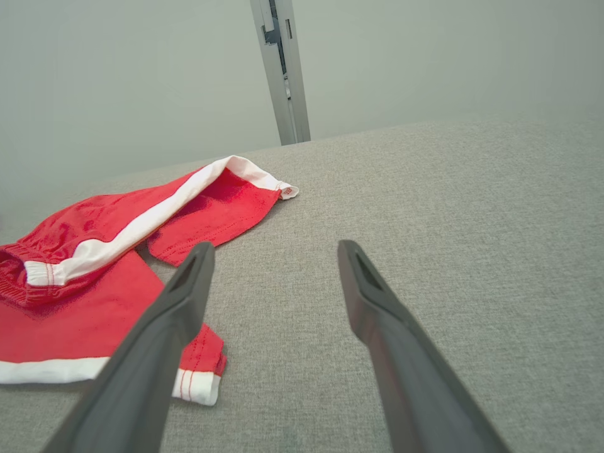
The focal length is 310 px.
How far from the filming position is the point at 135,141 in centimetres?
75.6

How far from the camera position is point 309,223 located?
0.282 m

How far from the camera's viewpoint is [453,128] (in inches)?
15.90

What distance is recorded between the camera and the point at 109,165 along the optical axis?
0.793 meters

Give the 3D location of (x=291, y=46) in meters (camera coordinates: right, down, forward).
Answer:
(-0.022, -0.378, 0.650)

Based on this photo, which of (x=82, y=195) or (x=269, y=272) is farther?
(x=82, y=195)

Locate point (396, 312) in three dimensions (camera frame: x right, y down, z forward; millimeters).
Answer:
(23, 21, 79)

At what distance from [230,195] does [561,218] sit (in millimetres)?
276

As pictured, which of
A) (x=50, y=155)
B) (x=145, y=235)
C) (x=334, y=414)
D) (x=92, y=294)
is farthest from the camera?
(x=50, y=155)

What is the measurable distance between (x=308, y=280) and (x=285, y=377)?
7.0 cm

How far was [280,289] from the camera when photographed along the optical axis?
22.8cm

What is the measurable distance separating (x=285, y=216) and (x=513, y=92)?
0.693 metres

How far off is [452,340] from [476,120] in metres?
0.331

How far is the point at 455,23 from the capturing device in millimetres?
634

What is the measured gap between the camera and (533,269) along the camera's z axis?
0.217 meters

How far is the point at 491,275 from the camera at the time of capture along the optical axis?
0.715 ft

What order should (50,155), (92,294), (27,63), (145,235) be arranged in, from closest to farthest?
(92,294) → (145,235) → (27,63) → (50,155)

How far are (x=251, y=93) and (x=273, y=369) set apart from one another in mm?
654

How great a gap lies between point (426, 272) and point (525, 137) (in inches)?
9.41

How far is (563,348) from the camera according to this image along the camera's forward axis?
179 mm

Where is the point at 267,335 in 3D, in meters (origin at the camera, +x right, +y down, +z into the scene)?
(-0.022, 0.071, 0.202)

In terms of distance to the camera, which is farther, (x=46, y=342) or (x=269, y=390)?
(x=46, y=342)

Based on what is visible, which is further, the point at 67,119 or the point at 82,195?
the point at 67,119
